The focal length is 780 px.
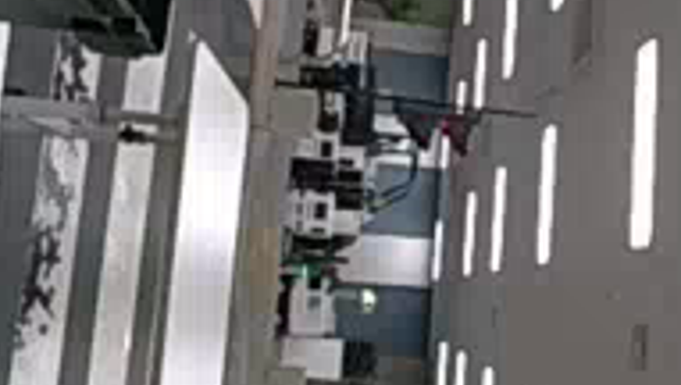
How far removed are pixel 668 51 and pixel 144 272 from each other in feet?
10.160

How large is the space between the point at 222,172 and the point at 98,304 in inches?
74.05

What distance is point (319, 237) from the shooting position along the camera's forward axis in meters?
10.246

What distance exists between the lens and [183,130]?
4.390 feet

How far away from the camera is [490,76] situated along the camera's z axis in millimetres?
10502

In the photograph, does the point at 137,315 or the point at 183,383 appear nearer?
the point at 183,383

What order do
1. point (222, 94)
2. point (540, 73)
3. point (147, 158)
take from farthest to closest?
1. point (540, 73)
2. point (147, 158)
3. point (222, 94)

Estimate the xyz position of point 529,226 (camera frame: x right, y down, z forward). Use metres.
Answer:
(1.869, 0.335, 7.451)

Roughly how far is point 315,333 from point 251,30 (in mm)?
4799

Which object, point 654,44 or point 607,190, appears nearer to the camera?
point 654,44

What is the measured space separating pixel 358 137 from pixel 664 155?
21.607 ft

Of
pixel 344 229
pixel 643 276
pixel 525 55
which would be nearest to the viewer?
pixel 643 276

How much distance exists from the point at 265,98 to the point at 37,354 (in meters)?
4.369

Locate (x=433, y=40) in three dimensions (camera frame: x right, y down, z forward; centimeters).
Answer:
(162.6, -261.4, 1327.8)

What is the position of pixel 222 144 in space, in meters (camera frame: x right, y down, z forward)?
(-0.227, -0.096, 1.608)

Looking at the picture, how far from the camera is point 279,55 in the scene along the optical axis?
23.671ft

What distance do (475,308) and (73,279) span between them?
25.247 feet

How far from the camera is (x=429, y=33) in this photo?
13.284m

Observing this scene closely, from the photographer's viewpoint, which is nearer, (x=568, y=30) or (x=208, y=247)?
(x=208, y=247)

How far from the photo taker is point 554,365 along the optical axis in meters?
6.151

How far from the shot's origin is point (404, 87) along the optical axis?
1329.6 centimetres

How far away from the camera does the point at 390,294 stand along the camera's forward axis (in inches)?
554.93

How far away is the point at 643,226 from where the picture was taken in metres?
4.357
